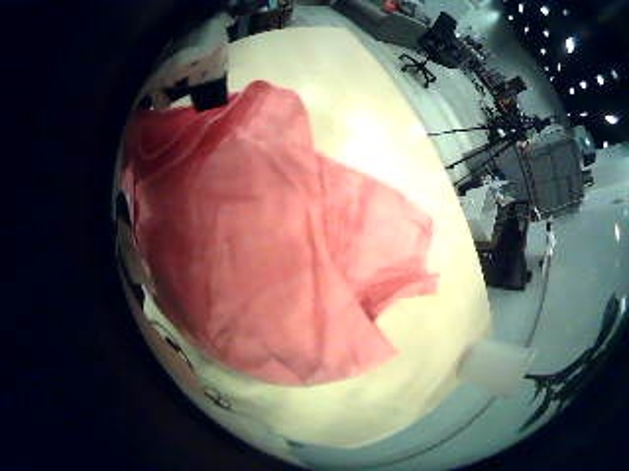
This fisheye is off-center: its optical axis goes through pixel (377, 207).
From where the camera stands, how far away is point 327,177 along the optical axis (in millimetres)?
168

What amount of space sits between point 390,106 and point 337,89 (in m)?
0.11

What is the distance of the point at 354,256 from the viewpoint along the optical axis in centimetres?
16.6

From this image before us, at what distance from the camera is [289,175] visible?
0.12m

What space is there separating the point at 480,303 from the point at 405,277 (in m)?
0.35

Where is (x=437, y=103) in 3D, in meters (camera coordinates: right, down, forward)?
(0.890, -1.555, 1.804)

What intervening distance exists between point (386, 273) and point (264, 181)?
17.2 cm

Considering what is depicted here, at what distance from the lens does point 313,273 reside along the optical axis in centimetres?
10.0

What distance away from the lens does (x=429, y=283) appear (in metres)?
0.17

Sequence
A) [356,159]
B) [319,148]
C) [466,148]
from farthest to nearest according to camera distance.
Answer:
[466,148], [356,159], [319,148]

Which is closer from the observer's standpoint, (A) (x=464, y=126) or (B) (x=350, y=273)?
(B) (x=350, y=273)

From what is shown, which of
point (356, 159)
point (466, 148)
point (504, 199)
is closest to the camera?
point (356, 159)

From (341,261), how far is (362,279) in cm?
3.6

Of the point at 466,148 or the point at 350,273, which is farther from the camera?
the point at 466,148

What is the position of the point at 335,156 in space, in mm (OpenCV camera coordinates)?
(-58, -71, 192)

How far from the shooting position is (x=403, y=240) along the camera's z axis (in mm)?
204

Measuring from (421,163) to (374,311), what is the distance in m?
0.25

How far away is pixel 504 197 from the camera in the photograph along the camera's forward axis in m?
1.31

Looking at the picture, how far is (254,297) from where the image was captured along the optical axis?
0.07 meters

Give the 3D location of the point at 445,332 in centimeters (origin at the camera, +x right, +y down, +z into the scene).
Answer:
(15.0, 27.7, 24.3)

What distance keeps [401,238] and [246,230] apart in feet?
0.58

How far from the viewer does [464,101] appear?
246.2 cm

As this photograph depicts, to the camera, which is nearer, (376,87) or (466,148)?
(376,87)
